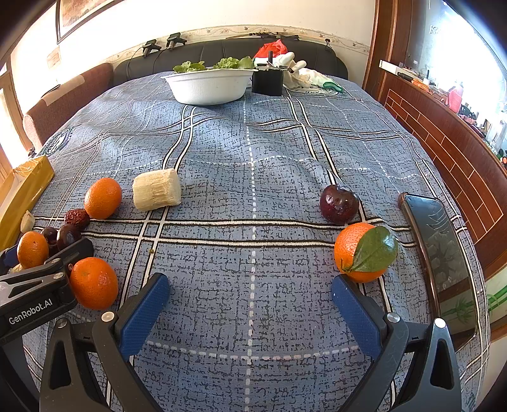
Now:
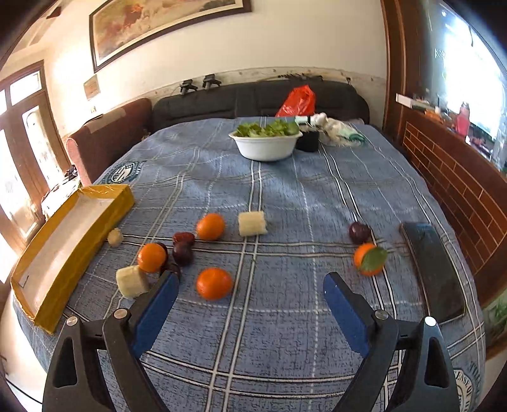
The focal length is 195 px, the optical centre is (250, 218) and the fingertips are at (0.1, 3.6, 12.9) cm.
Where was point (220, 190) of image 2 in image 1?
[134, 145]
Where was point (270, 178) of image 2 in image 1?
[204, 124]
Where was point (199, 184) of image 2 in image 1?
[115, 141]
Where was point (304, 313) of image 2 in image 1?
[227, 361]
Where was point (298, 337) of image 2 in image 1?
[214, 401]
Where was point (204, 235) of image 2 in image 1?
[92, 210]
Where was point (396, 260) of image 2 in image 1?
[398, 256]
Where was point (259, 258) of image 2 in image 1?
[161, 248]
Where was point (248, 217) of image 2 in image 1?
[149, 178]
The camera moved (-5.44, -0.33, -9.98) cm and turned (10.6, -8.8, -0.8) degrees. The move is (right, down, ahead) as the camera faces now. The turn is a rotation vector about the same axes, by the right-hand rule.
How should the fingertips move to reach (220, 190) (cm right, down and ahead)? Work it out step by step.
In image 1: (134, 145)
Lens distortion: too large to triangulate
Depth by eye: about 32.2 cm
Right of the camera: about -5.1 cm
Down from the camera: about -4.7 cm
Offset = (right, down, depth) - fingertips = (-5.1, -4.7, 32.2) - (0.1, 3.6, 12.9) = (-5.2, -8.3, 19.3) cm
Between the fingers? no
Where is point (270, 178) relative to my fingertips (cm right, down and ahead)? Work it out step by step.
In image 1: (204, 124)
Lens distortion: too large to triangulate
Depth by eye: about 32.8 cm
Right of the camera: about 3.5 cm
Down from the camera: about -6.8 cm
Offset = (right, down, depth) - fingertips = (3.5, -6.8, 32.8) - (0.1, 3.6, 12.9) = (3.4, -10.4, 19.9) cm
Between the fingers? no
